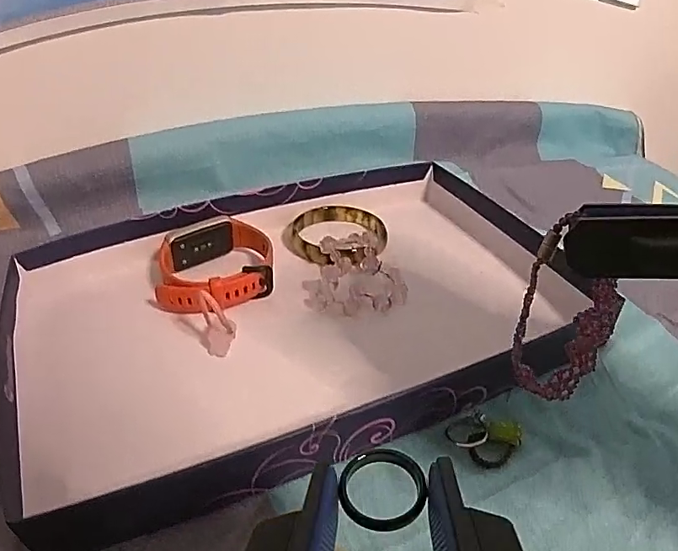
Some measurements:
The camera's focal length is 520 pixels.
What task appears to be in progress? Sorting jewellery into a shallow box.
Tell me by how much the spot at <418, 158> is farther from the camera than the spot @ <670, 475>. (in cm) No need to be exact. 30 centimetres.
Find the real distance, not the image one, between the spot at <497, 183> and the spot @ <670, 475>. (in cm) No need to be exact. 28 centimetres.
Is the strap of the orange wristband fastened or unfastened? The strap of the orange wristband appears to be fastened into a loop.
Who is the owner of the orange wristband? The photo does not show who owns the orange wristband.
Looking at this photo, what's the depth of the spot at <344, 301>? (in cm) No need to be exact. 28 centimetres.
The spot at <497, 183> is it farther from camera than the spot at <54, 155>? Yes.
